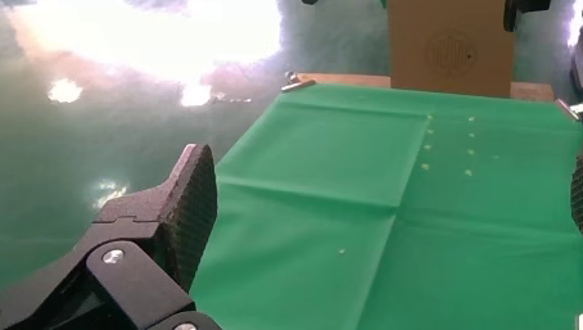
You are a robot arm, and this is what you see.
pixel <66, 172> or pixel <3, 307> nearer to camera
Answer:
Pixel <3, 307>
Which sits closer to the camera, pixel <446, 150> or pixel <428, 239>, in this frame?
Answer:
Pixel <428, 239>
Answer this for the image: pixel <272, 243> closer to the camera than pixel <140, 310>?
Answer:
No
What's the depth to pixel <375, 163>? Answer in m.
Answer:
0.831 m
